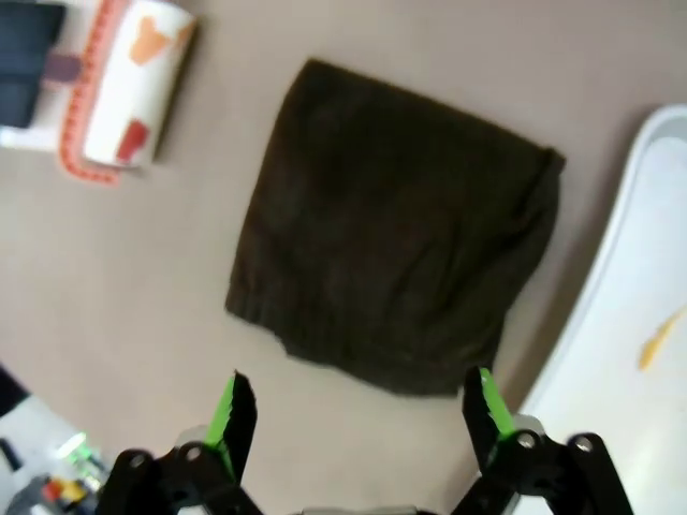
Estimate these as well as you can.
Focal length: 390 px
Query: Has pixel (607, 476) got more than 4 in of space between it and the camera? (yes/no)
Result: No
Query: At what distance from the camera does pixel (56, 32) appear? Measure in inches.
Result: About 6.4 in
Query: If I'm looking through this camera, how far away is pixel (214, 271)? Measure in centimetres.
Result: About 25.6 cm
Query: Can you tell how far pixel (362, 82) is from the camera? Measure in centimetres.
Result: About 19.8 cm
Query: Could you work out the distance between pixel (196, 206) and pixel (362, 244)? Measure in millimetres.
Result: About 119 mm
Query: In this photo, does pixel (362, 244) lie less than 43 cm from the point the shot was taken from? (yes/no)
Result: Yes
